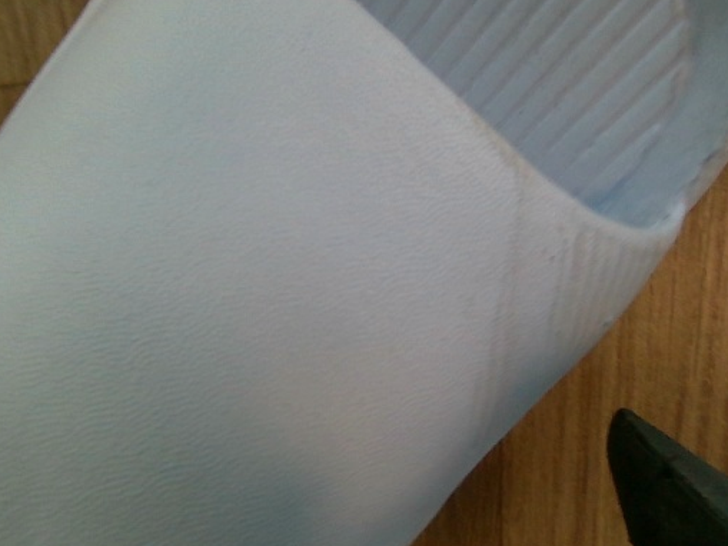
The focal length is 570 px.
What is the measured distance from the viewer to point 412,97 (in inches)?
2.55

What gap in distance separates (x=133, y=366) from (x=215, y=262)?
14mm

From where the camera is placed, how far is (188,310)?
0.201 ft

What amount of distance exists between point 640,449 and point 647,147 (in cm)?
5.1

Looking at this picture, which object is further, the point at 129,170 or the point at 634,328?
the point at 634,328

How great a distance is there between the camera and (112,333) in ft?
0.197

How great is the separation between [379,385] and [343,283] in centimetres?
1.3

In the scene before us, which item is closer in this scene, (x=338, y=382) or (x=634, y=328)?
(x=338, y=382)

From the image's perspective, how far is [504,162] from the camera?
66 millimetres

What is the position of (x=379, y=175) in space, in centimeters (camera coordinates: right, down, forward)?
(0.2, -1.1, 6.5)

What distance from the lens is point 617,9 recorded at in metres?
0.096

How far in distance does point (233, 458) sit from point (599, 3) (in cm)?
9.1

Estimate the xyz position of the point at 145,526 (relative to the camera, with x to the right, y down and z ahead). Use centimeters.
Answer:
(-2.4, 2.8, 6.1)

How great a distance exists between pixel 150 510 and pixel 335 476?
0.021m

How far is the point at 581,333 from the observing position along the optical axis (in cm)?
7.5

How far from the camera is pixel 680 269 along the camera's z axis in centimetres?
11.9

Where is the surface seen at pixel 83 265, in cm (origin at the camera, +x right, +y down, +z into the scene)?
(-3.0, -0.1, 6.0)

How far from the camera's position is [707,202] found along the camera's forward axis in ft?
0.382

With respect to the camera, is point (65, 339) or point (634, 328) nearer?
point (65, 339)

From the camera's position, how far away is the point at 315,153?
65mm
